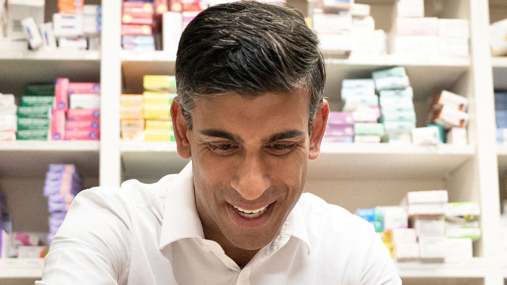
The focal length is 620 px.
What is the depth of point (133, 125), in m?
2.422
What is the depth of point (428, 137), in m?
2.441
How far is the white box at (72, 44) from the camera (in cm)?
251.0
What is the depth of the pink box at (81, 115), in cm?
244.7
